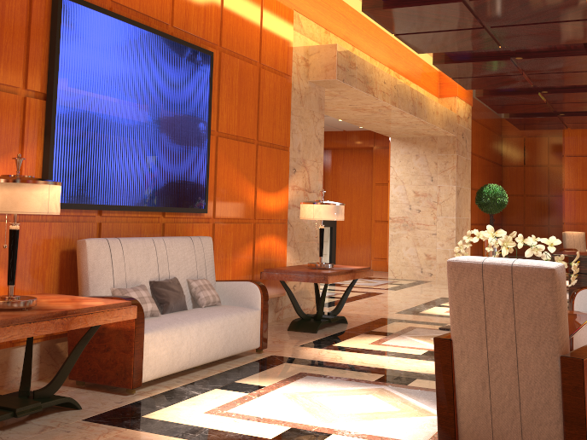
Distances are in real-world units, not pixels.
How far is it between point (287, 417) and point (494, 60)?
705 centimetres

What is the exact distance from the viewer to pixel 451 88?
14.3 metres

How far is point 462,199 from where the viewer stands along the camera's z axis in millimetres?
14848

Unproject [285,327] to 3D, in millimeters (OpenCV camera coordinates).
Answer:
(-82, 1084, 7779)

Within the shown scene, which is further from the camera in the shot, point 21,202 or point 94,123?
point 94,123

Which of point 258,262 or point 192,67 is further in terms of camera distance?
point 258,262

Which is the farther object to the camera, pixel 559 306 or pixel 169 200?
pixel 169 200

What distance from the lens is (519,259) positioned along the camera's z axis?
11.2 ft

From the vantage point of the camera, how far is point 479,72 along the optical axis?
35.6 feet

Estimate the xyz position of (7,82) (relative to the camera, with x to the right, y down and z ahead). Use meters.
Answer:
(-1.78, -0.85, 4.62)

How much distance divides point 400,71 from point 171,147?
6.80 m

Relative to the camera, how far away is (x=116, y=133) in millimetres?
5531

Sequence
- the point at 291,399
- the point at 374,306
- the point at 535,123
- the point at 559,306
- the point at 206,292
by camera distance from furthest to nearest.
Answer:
the point at 535,123 → the point at 374,306 → the point at 206,292 → the point at 291,399 → the point at 559,306

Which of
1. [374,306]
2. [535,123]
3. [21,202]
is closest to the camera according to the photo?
[21,202]

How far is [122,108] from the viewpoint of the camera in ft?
18.3

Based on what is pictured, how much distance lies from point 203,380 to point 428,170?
10.0 m

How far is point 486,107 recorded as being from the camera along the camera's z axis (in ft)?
61.5

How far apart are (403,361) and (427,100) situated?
7.03m

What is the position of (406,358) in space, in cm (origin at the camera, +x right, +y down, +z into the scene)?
(92, 112, 629)

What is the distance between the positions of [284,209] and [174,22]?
8.90 feet

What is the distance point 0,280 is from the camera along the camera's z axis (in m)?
4.67

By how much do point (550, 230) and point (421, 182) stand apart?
281 inches

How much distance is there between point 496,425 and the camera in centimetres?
354
